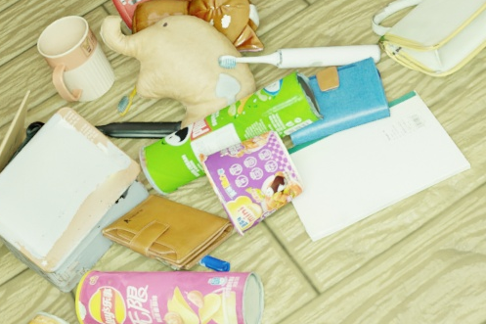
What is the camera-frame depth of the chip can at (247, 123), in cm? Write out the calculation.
Opposite edges: (145, 176), (309, 94)
Physical size across the view ≈ 23.5 cm
Size in the image = sqrt((309 - 145)^2 + (176 - 94)^2) = 183 px
Focal length ≈ 900 px
Depth = focal length * physical size / size in the image = 900 * 23.5 / 183 = 115.6 cm
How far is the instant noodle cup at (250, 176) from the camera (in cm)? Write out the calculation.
Opposite edges: (203, 153), (243, 234)
Physical size across the view ≈ 10.9 cm
Size in the image = sqrt((243 - 203)^2 + (234 - 153)^2) = 90 px
Depth = focal length * physical size / size in the image = 900 * 10.9 / 90 = 109.0 cm
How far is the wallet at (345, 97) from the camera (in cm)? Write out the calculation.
Opposite edges: (288, 135), (387, 101)
Physical size across the view ≈ 13.7 cm
Size in the image = sqrt((387 - 288)^2 + (135 - 101)^2) = 105 px
Depth = focal length * physical size / size in the image = 900 * 13.7 / 105 = 117.4 cm
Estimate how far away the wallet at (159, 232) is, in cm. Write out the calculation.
Opposite edges: (103, 234), (232, 228)
Physical size across the view ≈ 16.0 cm
Size in the image = sqrt((232 - 103)^2 + (234 - 228)^2) = 129 px
Depth = focal length * physical size / size in the image = 900 * 16.0 / 129 = 111.6 cm
